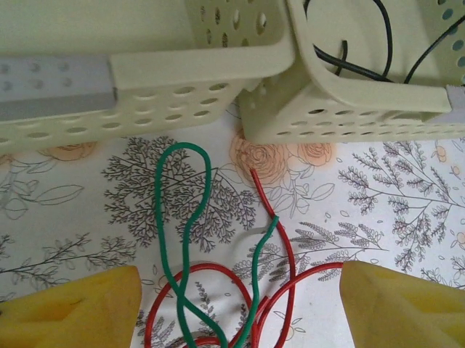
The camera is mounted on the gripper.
Q: If the jaws kept going straight ahead, would they pass within 30 mm of the pale yellow basket at pixel (306, 104)? (Y/N)
A: N.
Q: In the direction the fingers point, how far is the pale yellow basket at pixel (306, 104) ahead of the jaws?
A: Roughly 47 mm.
